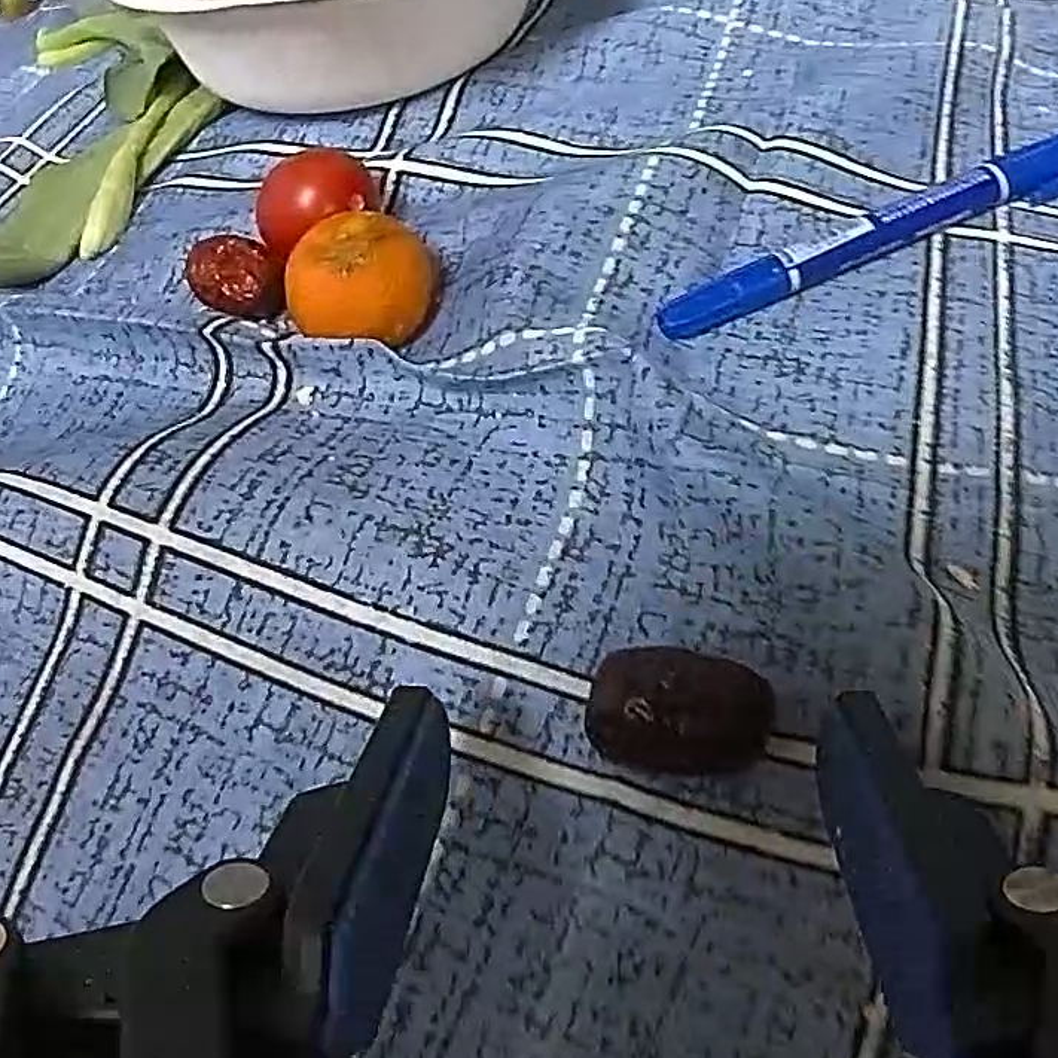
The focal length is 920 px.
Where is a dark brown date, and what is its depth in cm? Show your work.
Pixel: (680, 712)
Edge pixels: (589, 694), (770, 734)
Size in pixels = sqrt((770 - 589)^2 + (734 - 694)^2) = 185 px
Real size ≈ 2.6 cm
Distance = focal length * real size / size in pixels = 920 * 2.6 / 185 = 12.9 cm
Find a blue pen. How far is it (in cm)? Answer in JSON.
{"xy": [889, 231], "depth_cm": 19.2}
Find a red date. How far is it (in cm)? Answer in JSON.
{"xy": [234, 276], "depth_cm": 19.2}
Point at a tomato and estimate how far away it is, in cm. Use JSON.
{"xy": [316, 198], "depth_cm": 19.2}
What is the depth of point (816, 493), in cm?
14.9
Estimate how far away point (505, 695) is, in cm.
14.1
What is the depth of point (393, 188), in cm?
22.6
